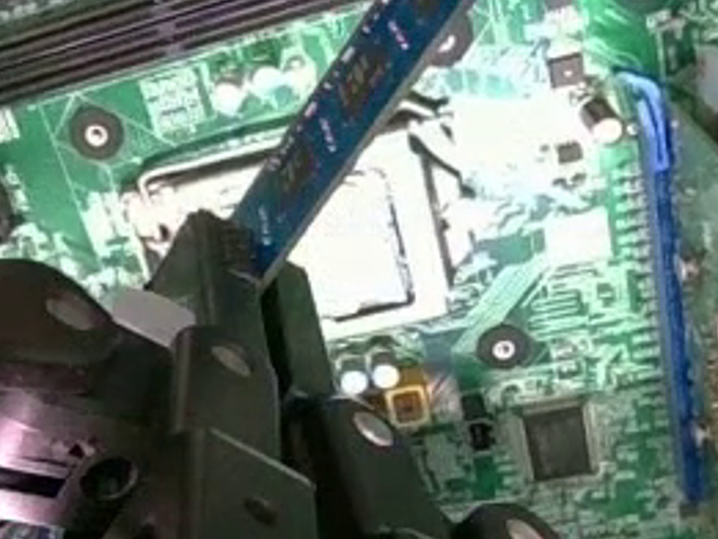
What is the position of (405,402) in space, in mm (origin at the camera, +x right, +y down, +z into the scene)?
(10, 32, 263)

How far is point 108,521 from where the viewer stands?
115 mm

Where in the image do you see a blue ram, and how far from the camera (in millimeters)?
(389, 50), 159 millimeters

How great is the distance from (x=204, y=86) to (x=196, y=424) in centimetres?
13.9

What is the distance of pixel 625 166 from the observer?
246 millimetres

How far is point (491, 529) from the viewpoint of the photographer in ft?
0.407

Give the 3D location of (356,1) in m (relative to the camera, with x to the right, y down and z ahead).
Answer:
(-0.001, -0.053, 0.226)

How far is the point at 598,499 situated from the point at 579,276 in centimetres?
6.4

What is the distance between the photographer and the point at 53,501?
11.2 centimetres

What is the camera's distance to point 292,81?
0.234 m

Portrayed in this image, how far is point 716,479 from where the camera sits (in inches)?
9.76

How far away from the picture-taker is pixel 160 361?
126 mm

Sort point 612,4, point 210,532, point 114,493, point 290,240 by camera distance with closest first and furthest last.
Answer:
point 210,532
point 114,493
point 290,240
point 612,4

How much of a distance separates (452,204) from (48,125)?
90mm

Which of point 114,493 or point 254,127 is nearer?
point 114,493

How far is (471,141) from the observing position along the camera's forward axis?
242mm

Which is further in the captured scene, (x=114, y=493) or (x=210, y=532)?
(x=114, y=493)

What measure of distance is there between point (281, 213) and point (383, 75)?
2.5cm
